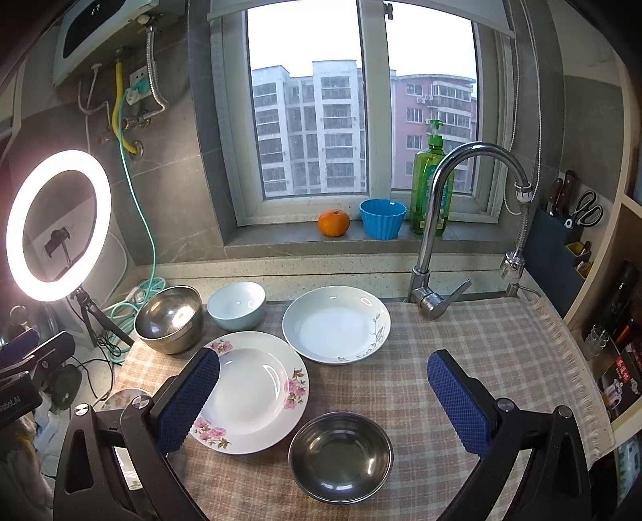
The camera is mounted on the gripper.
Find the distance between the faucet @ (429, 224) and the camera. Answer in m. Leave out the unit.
0.373

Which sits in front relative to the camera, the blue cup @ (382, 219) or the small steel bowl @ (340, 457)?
small steel bowl

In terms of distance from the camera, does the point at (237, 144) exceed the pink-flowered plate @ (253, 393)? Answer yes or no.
yes

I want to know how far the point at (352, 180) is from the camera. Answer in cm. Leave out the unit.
63.0

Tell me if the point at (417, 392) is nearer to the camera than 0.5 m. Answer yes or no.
yes

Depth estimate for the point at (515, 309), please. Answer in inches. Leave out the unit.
16.7

